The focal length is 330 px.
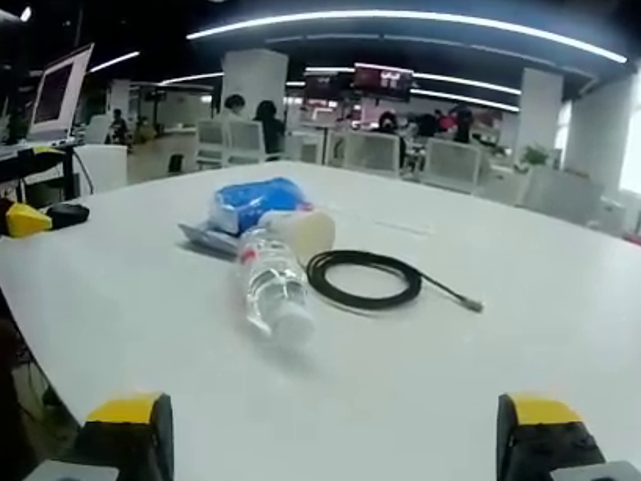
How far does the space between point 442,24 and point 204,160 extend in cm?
398.0

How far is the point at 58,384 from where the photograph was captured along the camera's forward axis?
0.572 ft

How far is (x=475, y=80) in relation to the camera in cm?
489.2

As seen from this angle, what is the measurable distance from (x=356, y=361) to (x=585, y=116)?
6.354 meters

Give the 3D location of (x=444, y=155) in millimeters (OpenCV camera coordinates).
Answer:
(1017, -704, 2542)

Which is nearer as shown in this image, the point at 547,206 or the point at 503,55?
the point at 547,206

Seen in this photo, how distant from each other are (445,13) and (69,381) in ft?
15.954

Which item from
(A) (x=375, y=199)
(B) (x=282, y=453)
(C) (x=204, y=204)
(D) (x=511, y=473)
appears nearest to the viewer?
(D) (x=511, y=473)

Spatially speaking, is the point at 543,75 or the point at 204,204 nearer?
the point at 204,204

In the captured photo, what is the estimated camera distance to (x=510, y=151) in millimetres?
5063

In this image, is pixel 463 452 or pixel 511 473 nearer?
pixel 511 473

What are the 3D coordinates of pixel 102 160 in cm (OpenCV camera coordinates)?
(-139.6, -52.4, 175.0)

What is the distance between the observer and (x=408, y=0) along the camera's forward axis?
3346mm

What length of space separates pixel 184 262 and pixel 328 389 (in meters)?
0.260

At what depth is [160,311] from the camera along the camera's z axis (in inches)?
11.48

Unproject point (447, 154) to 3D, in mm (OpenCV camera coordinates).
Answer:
(1043, -717, 2531)

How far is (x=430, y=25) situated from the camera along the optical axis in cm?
414.0

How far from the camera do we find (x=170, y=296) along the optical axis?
31.6cm

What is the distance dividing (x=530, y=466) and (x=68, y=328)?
13.53 inches

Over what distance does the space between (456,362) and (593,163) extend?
5604 millimetres

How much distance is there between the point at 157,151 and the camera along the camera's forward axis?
4696 millimetres

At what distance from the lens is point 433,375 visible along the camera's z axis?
243 mm

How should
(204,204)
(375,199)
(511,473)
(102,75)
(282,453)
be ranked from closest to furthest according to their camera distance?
(511,473) → (282,453) → (204,204) → (375,199) → (102,75)
